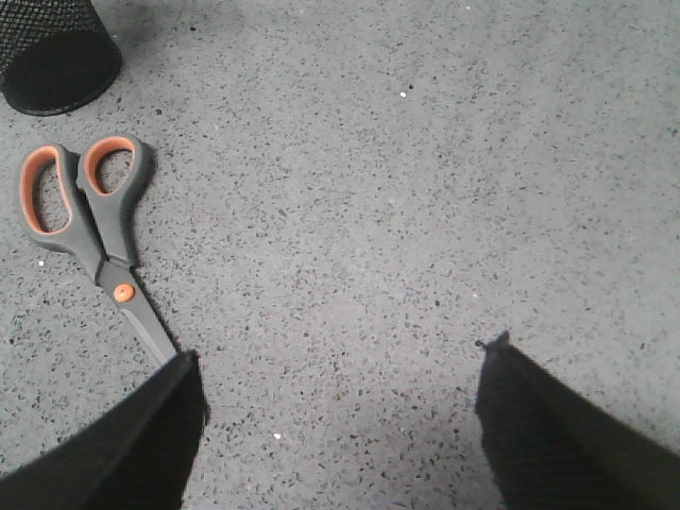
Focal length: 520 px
i need the depth for the spot at pixel (334, 196)

about 30.0 cm

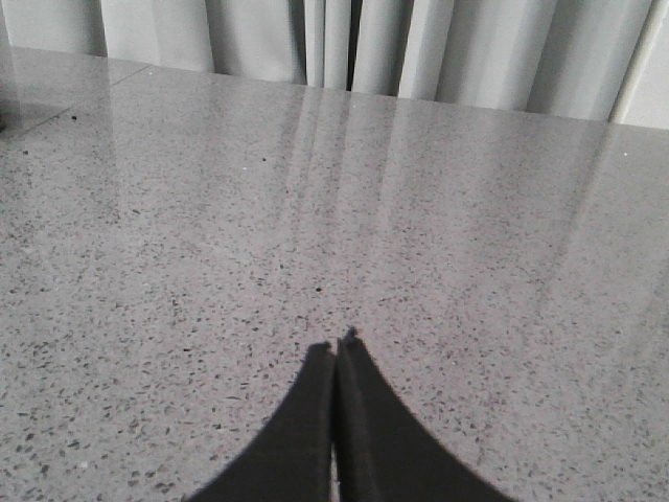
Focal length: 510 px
i need the depth for the spot at pixel (131, 49)

about 62.8 cm

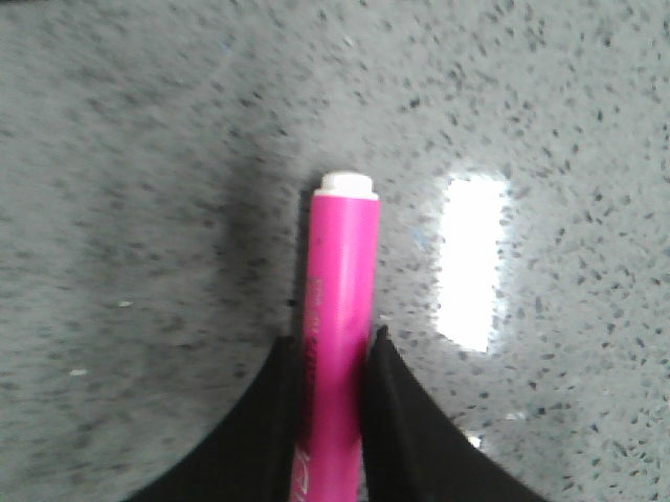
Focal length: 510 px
i need the depth for the spot at pixel (558, 435)

about 13.4 cm

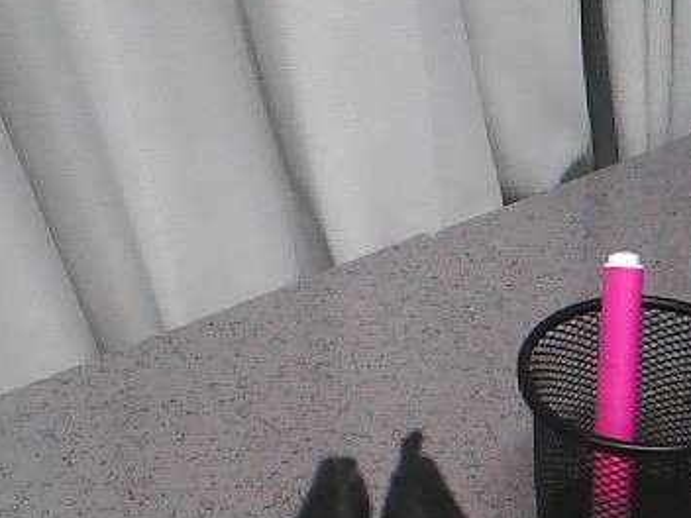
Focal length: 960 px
i need the depth for the spot at pixel (167, 46)

about 50.0 cm

